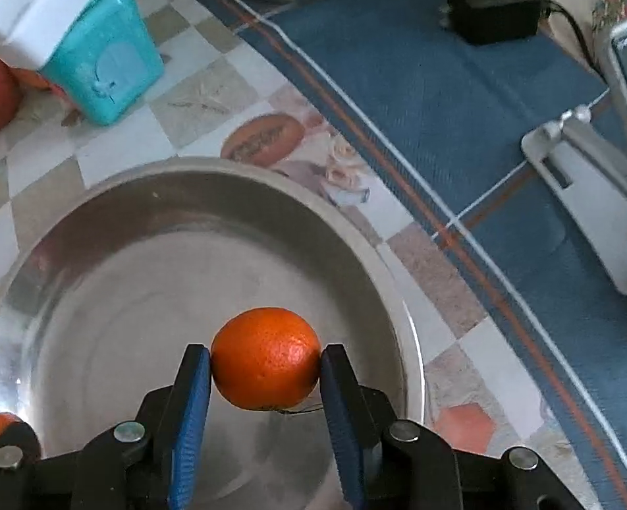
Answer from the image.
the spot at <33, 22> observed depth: 16 cm.
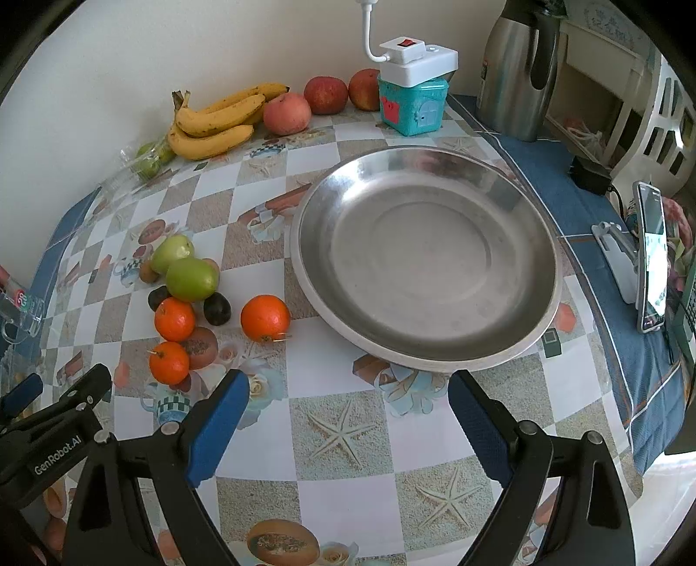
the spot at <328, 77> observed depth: 33 cm.
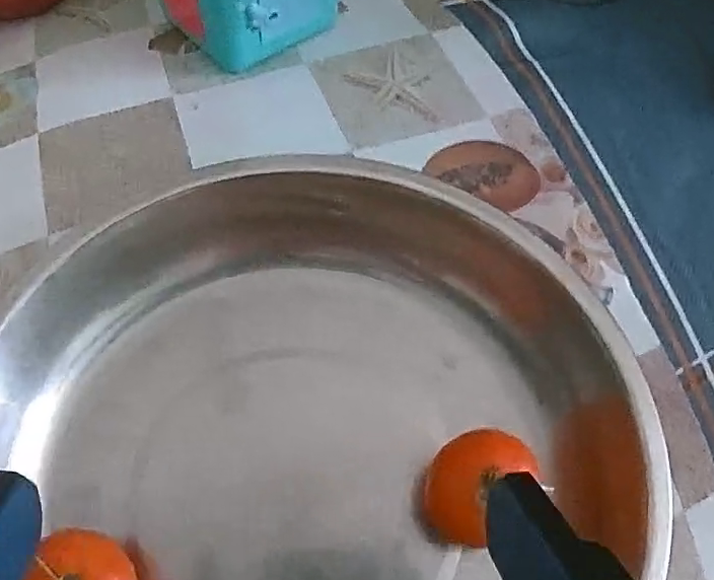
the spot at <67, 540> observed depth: 16 cm.
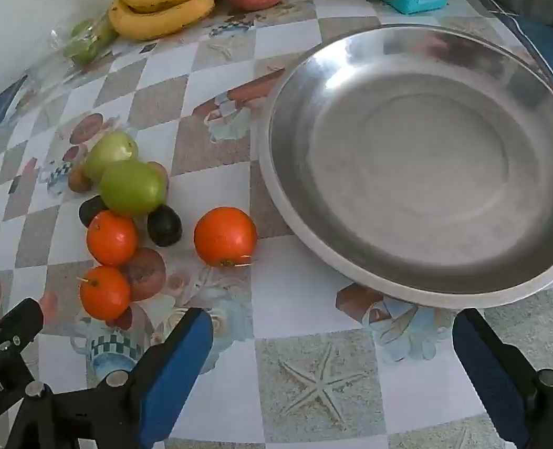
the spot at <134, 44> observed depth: 37 cm.
